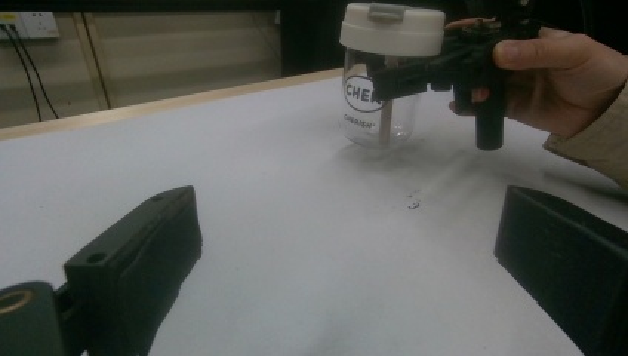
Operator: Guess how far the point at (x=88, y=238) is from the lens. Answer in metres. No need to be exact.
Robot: about 0.20 m
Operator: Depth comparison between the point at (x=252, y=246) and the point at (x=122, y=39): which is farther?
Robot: the point at (x=122, y=39)
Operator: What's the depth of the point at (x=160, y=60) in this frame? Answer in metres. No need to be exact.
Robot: about 1.44 m
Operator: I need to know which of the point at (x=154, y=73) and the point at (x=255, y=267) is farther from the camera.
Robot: the point at (x=154, y=73)
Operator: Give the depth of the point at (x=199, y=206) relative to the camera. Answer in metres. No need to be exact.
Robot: about 0.24 m
